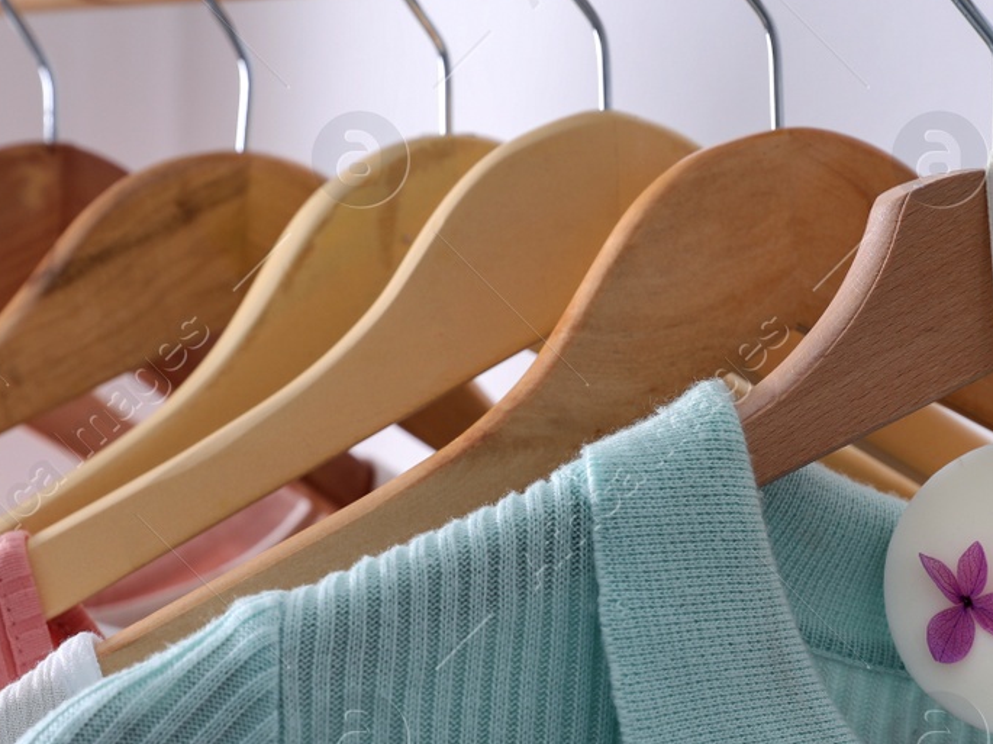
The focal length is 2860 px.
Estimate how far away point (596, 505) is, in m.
0.524
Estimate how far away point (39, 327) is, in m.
0.680
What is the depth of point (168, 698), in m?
0.507
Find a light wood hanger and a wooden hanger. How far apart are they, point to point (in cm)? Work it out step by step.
Light wood hanger: at (638, 329), depth ≈ 58.2 cm
Wooden hanger: at (283, 435), depth ≈ 60.2 cm
Difference in the image plane ≈ 7.8 cm
Depth difference = 60.2 - 58.2 = 2.0 cm
Straight-line distance = sqrt(difference in the image plane^2 + depth difference^2) = sqrt(7.8^2 + 2.0^2) = 8.1 cm
